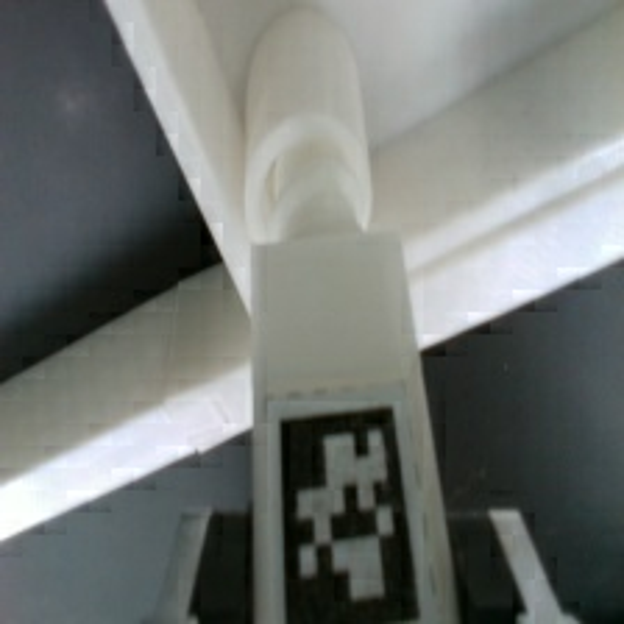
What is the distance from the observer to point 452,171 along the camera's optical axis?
13.1 centimetres

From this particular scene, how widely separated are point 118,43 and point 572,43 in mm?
130

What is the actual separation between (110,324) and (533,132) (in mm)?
152

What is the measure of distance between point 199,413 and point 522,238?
0.108 metres

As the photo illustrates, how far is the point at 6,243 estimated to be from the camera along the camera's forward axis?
0.152m

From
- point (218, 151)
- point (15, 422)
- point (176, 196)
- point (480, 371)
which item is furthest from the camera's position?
point (480, 371)

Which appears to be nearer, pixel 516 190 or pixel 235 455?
pixel 516 190

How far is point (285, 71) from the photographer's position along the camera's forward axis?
0.114m

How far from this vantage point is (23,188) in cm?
14.2

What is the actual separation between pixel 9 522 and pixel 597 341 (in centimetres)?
25.5

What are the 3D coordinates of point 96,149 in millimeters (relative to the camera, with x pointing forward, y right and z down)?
(137, -68, -28)

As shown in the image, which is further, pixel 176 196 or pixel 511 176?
pixel 176 196

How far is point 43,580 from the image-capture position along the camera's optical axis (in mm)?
276

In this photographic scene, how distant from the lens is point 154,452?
0.524 feet

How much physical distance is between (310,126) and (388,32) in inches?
1.71

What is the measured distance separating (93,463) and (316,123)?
0.118 metres

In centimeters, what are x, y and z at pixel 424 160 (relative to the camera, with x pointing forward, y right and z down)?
(13.6, 3.3, -2.5)

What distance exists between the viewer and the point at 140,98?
0.428 ft

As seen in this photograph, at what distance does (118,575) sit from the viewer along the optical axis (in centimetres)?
28.0

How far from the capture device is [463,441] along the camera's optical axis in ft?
0.768

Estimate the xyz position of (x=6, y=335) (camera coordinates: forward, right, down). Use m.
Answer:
(0.172, -0.121, 0.006)

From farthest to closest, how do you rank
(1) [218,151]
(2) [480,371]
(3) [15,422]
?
(2) [480,371], (3) [15,422], (1) [218,151]

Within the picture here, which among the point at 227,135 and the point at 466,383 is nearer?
the point at 227,135
